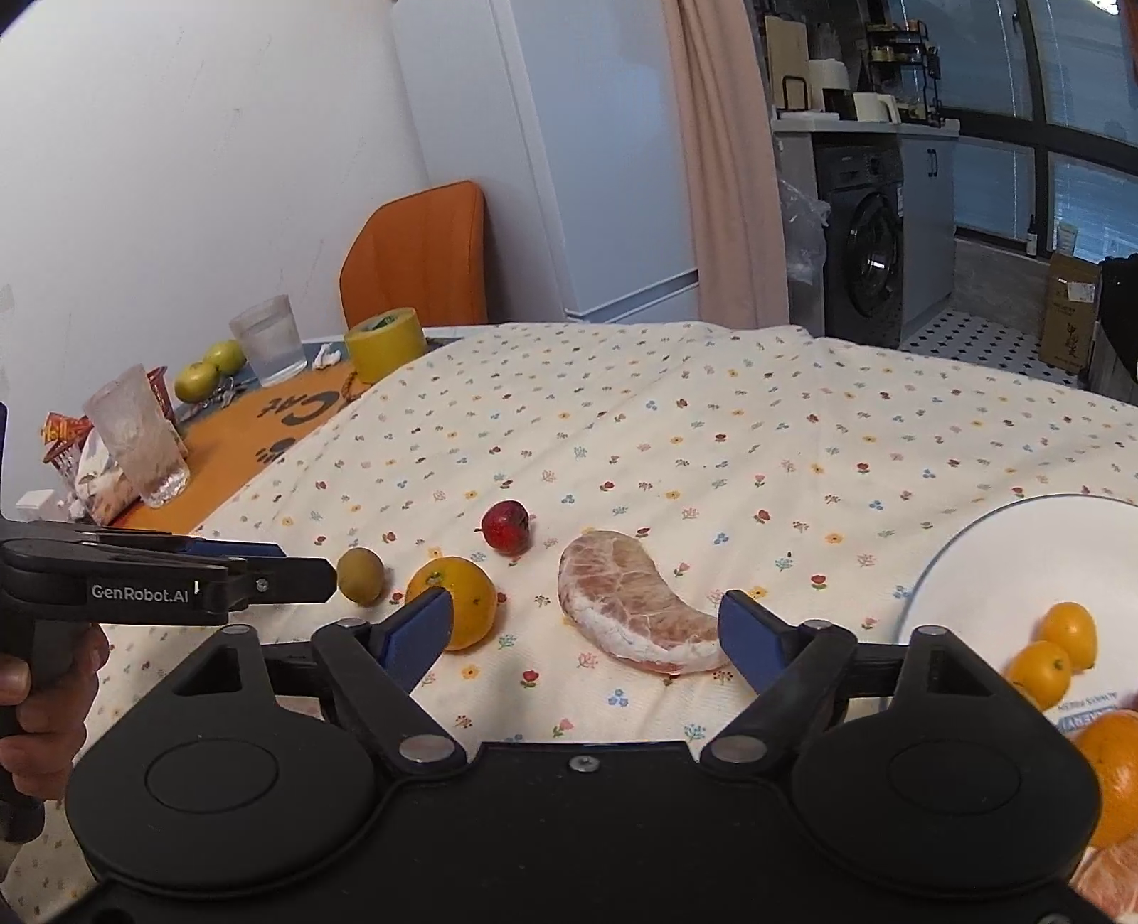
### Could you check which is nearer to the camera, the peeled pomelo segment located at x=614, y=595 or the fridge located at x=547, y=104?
The peeled pomelo segment.

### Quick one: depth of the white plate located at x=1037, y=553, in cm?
Approximately 14.8 centimeters.

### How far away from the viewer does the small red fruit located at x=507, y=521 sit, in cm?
Approximately 24.6 centimeters.

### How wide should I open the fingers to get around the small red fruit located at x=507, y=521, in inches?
Approximately 0.9 inches.

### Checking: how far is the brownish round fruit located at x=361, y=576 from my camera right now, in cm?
Approximately 23.5 centimeters.

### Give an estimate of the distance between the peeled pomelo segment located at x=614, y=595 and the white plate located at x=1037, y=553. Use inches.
Approximately 6.8 inches.

